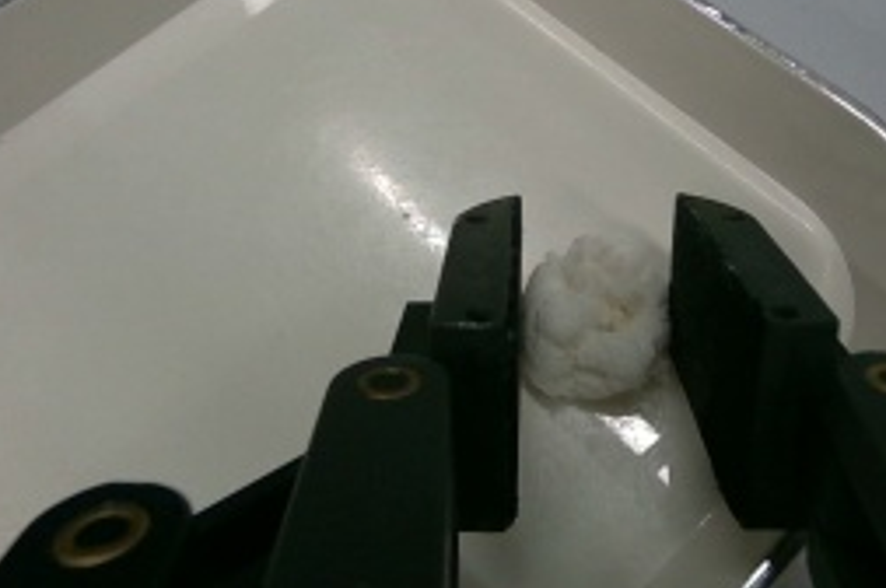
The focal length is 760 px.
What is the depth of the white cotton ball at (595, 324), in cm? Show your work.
Physical size ≈ 2.1 cm
Opposite edges: (595, 232), (595, 404)
Size in the image = 404 - 232 = 172 px
Depth = focal length * physical size / size in the image = 760 * 2.1 / 172 = 9.3 cm
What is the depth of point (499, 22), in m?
0.144
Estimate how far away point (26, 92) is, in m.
0.142
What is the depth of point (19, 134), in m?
0.142
